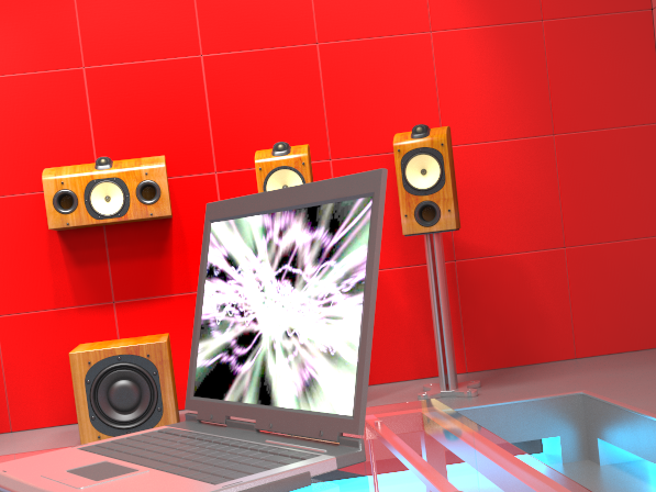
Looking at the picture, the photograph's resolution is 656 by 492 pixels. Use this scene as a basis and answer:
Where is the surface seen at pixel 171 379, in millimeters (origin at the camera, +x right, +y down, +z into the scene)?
(-578, 494, 3561)

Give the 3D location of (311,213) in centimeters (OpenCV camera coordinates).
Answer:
(-2, -3, 105)

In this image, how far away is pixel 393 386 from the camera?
4.20m

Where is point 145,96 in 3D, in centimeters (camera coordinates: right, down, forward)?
(-78, -64, 415)

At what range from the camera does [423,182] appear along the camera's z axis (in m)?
3.76

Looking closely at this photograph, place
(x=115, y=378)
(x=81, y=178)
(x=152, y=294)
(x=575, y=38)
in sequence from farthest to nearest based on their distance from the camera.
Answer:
(x=575, y=38) > (x=152, y=294) > (x=81, y=178) > (x=115, y=378)

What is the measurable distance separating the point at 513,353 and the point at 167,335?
1570 mm

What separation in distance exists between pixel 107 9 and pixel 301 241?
11.0 ft

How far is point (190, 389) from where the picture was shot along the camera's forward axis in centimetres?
119

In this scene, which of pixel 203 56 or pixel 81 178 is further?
pixel 203 56

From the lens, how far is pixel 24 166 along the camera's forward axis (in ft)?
13.4

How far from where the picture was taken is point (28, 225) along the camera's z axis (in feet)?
13.4

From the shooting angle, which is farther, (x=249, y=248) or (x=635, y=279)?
(x=635, y=279)

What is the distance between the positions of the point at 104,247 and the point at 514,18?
2.04 m

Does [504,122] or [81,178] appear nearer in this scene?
[81,178]

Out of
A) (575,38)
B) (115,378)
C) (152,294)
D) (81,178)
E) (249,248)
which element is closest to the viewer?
(249,248)

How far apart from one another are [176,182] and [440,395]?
143 centimetres

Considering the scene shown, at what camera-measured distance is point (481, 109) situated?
4350 millimetres

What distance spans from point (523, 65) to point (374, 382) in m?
1.54

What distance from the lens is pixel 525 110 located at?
438cm

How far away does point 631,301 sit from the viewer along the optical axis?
4439 millimetres

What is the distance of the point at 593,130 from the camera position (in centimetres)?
442

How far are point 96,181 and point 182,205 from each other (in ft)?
1.39
